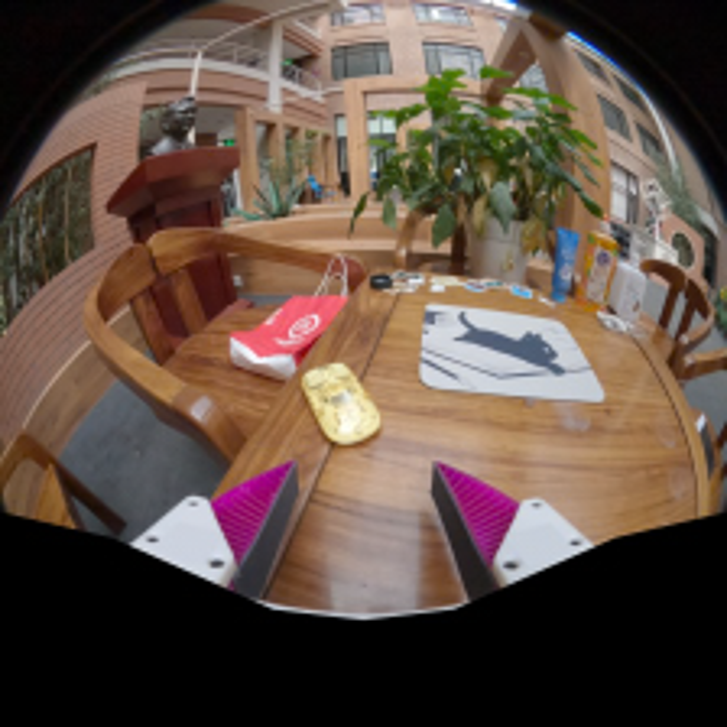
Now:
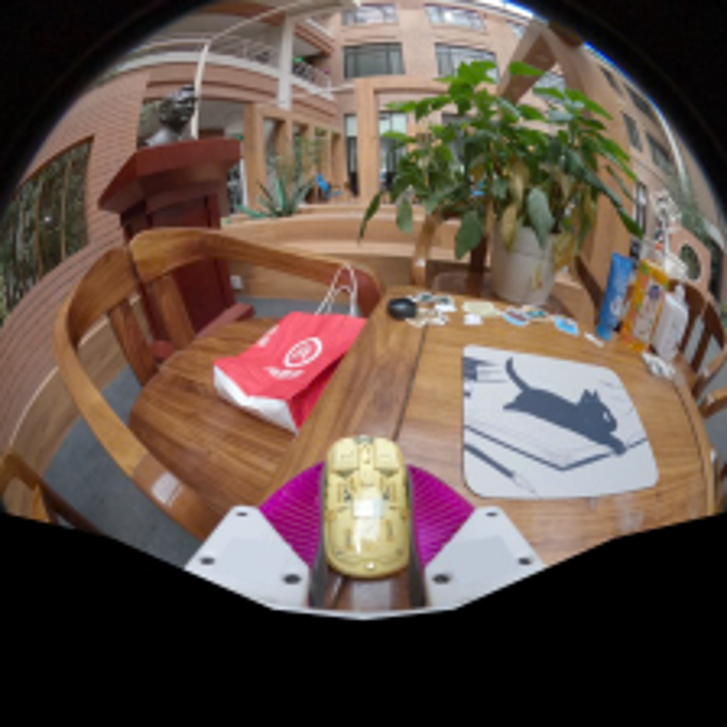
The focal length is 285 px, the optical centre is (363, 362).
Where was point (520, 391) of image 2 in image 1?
[468, 330]
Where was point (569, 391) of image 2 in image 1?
[512, 331]
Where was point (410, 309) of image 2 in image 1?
[387, 282]
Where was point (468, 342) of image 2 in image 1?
[432, 302]
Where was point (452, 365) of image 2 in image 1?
[416, 315]
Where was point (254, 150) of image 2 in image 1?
[247, 154]
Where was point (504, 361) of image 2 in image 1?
[458, 313]
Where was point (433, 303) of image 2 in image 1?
[406, 278]
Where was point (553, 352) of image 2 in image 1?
[503, 308]
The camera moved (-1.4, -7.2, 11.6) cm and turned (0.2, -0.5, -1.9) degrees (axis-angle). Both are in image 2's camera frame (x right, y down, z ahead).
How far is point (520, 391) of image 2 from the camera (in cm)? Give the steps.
Same point in image 1: (468, 330)
Lens distortion: too large to triangulate
Depth by eye ≈ 27.9 cm
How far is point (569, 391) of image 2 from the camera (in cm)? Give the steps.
Same point in image 1: (512, 331)
Lens distortion: too large to triangulate
Depth by eye ≈ 27.3 cm
